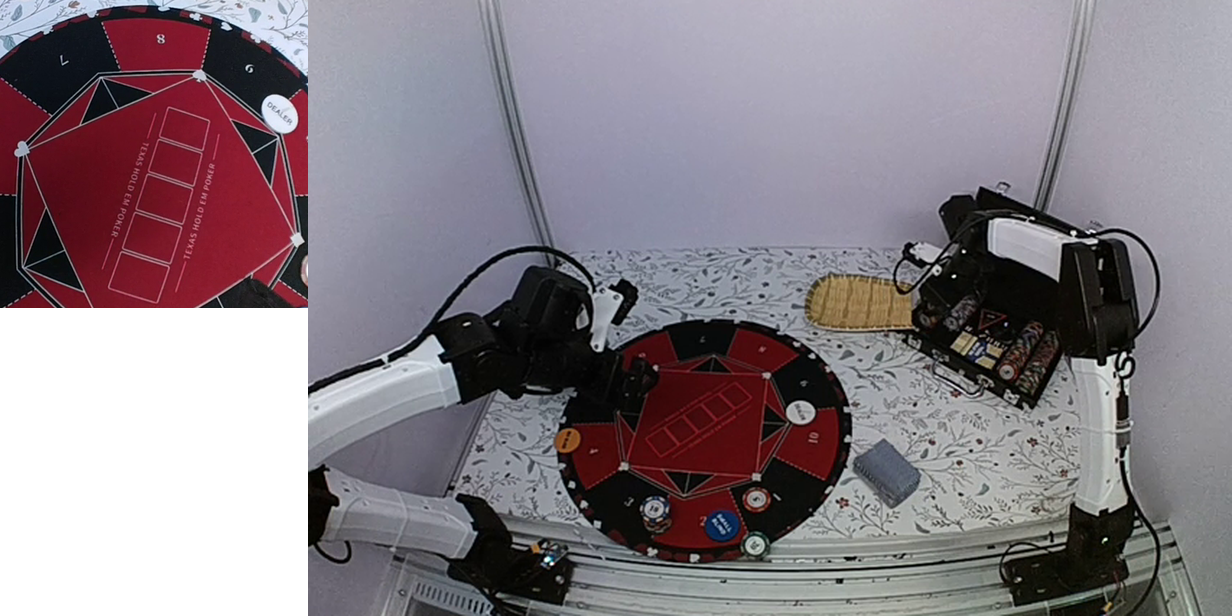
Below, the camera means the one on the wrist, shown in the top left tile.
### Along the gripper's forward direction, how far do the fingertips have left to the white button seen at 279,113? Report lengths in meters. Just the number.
0.220

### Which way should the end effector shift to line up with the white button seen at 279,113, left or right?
right

